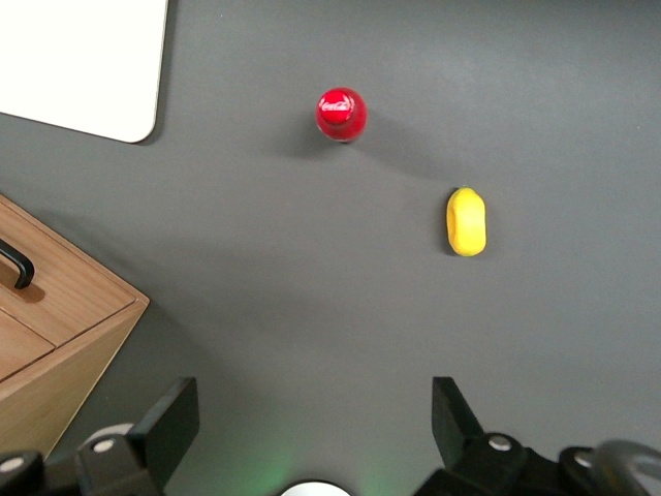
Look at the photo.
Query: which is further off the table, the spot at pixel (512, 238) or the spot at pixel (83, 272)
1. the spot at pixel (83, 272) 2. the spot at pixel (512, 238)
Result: 1
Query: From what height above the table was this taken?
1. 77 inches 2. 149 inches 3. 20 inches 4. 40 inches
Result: 3
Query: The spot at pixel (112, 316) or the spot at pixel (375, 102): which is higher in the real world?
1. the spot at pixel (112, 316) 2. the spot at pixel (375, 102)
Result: 1
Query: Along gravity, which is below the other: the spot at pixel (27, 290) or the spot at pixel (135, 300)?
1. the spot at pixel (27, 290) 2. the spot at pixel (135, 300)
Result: 2
